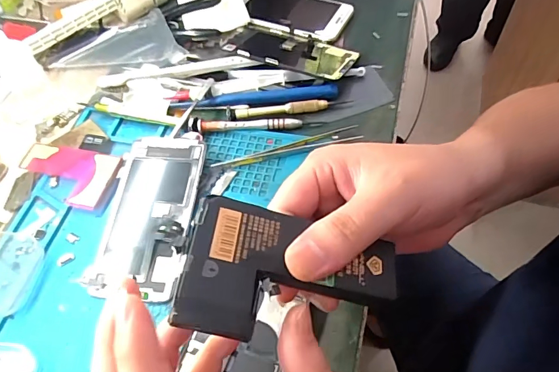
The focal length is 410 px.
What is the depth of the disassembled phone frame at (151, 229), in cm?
32.9
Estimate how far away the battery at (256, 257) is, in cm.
18.0
